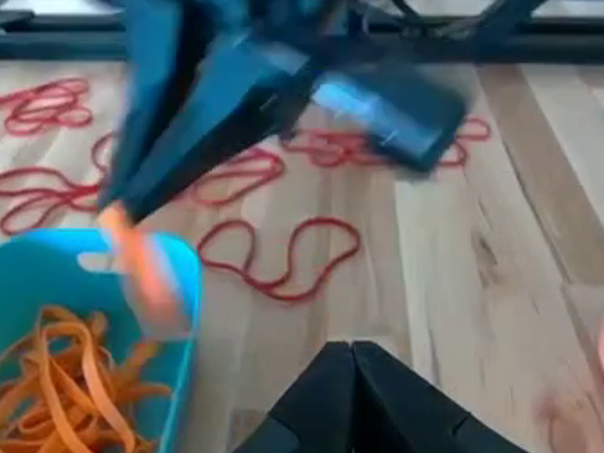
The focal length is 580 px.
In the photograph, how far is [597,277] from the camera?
337mm

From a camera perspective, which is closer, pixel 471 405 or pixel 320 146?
pixel 471 405

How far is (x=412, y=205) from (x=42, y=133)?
0.301 metres

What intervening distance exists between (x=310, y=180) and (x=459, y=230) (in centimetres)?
11.1

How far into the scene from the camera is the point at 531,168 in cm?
42.8

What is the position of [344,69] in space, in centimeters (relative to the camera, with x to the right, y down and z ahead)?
(1.4, -5.1, 19.4)

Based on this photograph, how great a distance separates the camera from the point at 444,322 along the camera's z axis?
0.312 m

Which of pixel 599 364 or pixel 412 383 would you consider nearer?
pixel 412 383

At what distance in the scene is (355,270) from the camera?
345 millimetres

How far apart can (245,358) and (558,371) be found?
0.516 ft

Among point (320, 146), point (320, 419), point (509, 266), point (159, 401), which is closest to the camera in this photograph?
point (320, 419)

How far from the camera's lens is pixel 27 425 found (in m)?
0.242

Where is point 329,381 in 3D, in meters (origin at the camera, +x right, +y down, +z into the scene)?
(0.004, 0.023, 0.084)

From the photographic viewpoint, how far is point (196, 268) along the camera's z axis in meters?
0.264

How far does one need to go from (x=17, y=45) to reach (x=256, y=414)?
488 mm

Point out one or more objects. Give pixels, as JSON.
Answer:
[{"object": "thin floppy orange rubber band", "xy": [150, 277]}]

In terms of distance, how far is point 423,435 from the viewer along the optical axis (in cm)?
6.7

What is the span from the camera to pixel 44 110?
1.663ft
